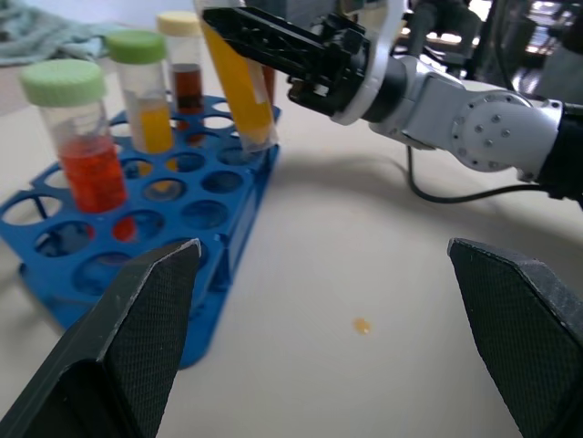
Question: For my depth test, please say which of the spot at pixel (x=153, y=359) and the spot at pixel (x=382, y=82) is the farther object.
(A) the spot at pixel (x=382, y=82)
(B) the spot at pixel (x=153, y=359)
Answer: A

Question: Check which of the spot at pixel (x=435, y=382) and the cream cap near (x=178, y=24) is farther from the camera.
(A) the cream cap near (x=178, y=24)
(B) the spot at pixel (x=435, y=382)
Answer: A

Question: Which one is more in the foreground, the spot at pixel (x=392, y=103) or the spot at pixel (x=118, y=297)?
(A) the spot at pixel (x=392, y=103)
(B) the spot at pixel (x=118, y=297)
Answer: B

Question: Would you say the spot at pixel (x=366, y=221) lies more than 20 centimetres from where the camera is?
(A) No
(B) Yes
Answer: B

